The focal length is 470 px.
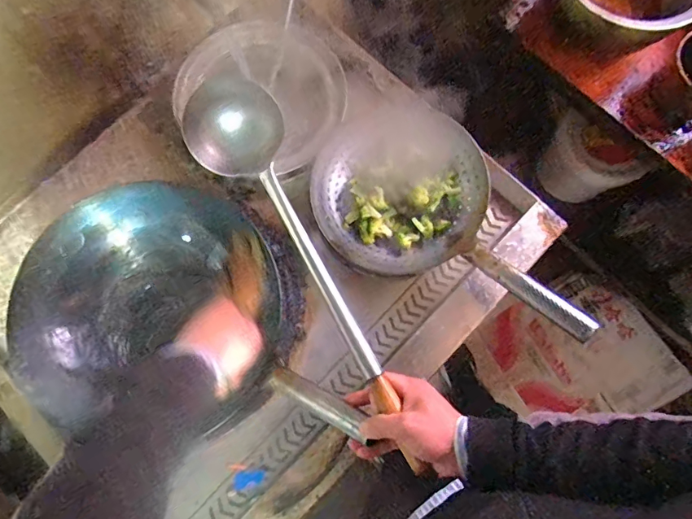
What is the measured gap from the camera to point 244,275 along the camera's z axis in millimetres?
706

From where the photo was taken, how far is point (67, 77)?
2.490 ft

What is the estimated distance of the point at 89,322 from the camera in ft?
2.400

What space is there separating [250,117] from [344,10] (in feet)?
1.589

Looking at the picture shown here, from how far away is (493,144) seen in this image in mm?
1343

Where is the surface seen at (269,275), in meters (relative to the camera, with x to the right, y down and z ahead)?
(-0.114, 0.024, 0.705)

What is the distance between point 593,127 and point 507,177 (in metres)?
0.303

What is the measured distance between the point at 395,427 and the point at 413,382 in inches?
2.37

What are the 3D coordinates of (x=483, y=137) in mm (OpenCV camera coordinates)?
(398, -353, 1355)

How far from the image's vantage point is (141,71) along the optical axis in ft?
2.752

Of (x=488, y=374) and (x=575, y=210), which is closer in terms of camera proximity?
(x=575, y=210)

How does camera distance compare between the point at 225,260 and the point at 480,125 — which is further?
the point at 480,125

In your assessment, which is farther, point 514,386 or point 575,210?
point 514,386

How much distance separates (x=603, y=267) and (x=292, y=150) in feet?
3.362

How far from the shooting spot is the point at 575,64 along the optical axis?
882 mm

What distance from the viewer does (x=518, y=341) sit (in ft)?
4.972

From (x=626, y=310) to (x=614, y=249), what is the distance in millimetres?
256

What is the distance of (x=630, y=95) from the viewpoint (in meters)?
0.907

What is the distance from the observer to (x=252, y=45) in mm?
856

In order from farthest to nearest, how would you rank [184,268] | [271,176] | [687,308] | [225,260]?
[687,308]
[184,268]
[225,260]
[271,176]

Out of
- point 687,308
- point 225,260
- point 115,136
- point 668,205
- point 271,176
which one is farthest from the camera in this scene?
point 687,308

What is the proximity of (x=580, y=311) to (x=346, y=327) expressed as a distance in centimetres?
35.6

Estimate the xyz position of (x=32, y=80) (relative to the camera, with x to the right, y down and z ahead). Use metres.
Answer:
(-0.477, -0.274, 0.716)
